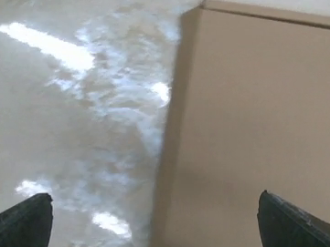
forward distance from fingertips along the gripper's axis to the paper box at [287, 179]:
0.040 meters.
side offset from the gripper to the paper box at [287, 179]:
0.076 meters to the right.
